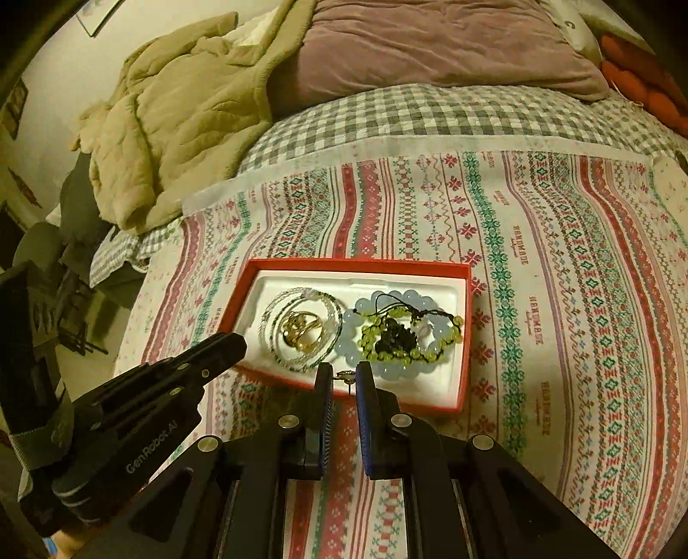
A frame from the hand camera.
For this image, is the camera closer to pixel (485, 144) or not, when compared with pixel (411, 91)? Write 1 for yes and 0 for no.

1

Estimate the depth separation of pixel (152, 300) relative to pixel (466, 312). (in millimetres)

232

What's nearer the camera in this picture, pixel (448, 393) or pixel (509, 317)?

pixel (448, 393)

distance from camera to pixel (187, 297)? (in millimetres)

337

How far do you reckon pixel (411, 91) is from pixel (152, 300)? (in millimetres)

574

